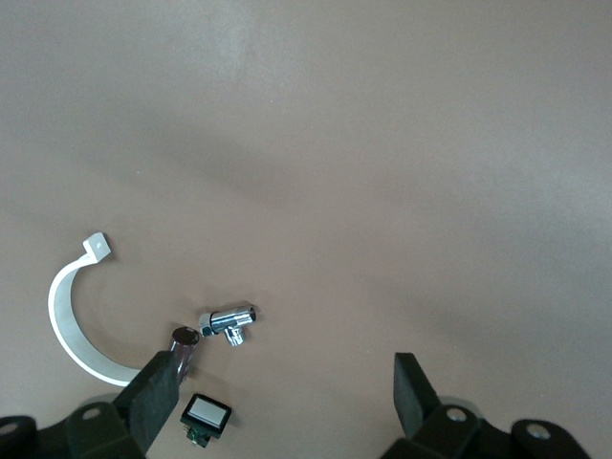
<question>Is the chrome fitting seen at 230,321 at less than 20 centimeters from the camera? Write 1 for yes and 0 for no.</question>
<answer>0</answer>
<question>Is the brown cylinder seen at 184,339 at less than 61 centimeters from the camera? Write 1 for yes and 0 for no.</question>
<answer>1</answer>
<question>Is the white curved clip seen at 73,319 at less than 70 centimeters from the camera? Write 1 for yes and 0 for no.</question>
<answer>1</answer>
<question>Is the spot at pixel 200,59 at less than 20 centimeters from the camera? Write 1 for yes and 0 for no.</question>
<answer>0</answer>
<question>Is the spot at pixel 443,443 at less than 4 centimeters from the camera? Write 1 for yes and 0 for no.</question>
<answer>0</answer>
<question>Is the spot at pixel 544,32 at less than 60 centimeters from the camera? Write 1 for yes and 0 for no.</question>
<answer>1</answer>
